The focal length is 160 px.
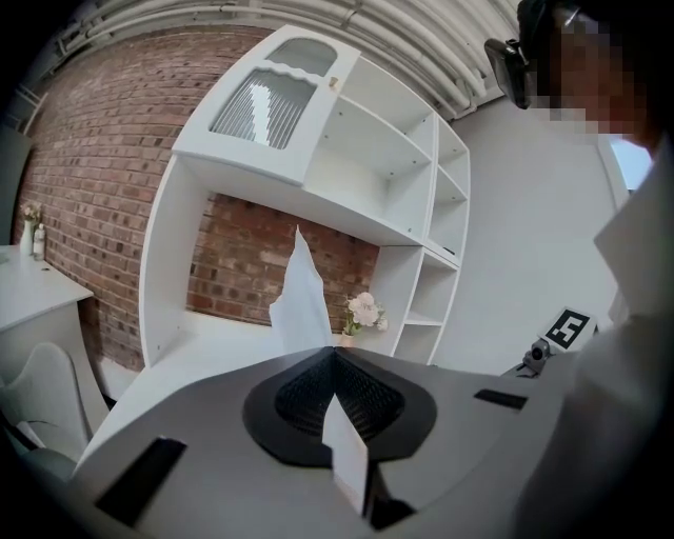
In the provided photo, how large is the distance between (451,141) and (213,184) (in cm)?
104.4

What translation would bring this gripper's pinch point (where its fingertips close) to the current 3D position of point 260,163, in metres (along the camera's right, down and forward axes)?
(-0.152, -0.260, 0.153)

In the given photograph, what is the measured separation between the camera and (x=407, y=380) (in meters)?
0.061

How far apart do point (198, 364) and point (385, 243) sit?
743 millimetres

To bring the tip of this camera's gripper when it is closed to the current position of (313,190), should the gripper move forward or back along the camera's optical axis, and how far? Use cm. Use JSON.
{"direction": "forward", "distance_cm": 21.6}

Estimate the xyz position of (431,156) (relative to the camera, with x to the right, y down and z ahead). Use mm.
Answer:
(361, -418, 462)

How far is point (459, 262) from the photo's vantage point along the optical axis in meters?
0.577

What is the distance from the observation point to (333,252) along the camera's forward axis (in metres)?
0.689

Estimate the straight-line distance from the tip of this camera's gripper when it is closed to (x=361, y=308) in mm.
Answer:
401

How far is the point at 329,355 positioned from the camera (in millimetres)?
98

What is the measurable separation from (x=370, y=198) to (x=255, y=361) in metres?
0.765

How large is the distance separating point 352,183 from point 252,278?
55.7cm

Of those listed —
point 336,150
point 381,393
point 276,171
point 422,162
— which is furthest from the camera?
point 336,150

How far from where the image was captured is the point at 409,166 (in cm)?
53.4

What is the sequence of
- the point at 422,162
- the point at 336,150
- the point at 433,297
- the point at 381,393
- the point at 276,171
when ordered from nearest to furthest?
1. the point at 381,393
2. the point at 276,171
3. the point at 422,162
4. the point at 336,150
5. the point at 433,297

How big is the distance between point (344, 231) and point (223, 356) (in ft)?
1.972

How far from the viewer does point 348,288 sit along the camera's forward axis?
739mm

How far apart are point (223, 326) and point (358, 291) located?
1.936 ft

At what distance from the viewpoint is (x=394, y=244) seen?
0.574 m

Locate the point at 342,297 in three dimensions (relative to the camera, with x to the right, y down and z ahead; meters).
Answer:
(0.041, 0.135, 0.736)

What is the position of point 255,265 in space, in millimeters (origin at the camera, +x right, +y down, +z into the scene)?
(-303, -11, 576)

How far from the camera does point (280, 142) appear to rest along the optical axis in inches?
10.83

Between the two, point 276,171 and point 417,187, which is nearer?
point 276,171

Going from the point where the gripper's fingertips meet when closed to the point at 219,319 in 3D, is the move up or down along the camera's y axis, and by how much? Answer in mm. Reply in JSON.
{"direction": "down", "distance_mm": 125}

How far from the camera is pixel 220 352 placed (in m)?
0.415

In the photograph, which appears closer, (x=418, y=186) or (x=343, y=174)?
(x=418, y=186)

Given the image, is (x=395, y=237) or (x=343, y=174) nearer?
(x=395, y=237)
